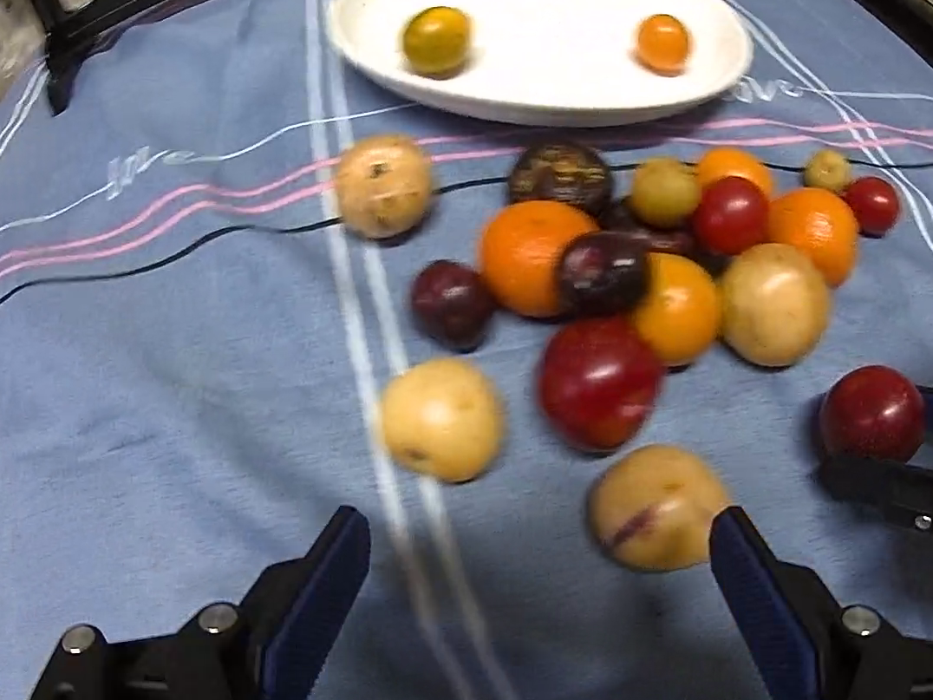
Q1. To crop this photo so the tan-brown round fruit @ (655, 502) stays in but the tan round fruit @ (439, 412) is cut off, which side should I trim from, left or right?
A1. left

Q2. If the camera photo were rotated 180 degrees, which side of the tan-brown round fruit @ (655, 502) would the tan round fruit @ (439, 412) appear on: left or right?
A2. right

